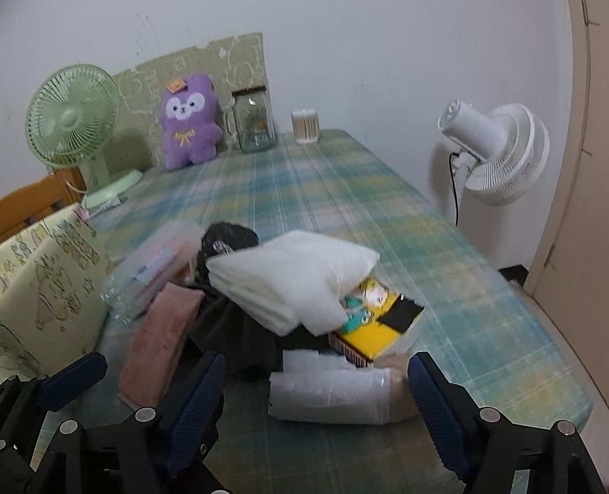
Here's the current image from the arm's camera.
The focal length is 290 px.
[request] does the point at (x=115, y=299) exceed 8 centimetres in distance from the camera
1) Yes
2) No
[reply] 1) Yes
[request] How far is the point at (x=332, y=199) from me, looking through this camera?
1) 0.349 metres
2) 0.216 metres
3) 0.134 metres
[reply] 1) 0.349 metres
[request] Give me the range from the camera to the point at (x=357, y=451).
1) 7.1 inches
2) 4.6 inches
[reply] 2) 4.6 inches
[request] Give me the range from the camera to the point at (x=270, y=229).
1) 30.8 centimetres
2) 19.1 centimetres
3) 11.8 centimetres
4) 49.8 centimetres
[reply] 1) 30.8 centimetres
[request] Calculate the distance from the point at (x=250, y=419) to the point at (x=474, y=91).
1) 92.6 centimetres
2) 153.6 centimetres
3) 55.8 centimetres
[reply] 1) 92.6 centimetres
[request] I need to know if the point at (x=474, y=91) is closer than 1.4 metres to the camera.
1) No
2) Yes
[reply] 2) Yes
